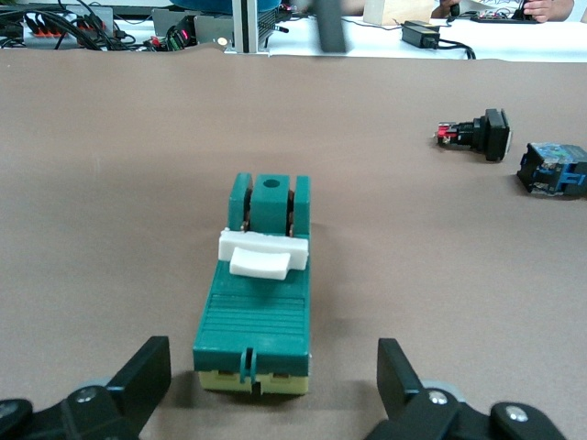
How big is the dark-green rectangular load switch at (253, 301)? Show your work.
True size ≈ 10.9 cm
Edge pixels: (249, 394), (260, 174)
Apparent size = √((260 − 249)² + (394 − 174)²) = 220 px
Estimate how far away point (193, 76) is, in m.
0.523
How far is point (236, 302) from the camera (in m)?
0.148
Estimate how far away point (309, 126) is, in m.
0.380
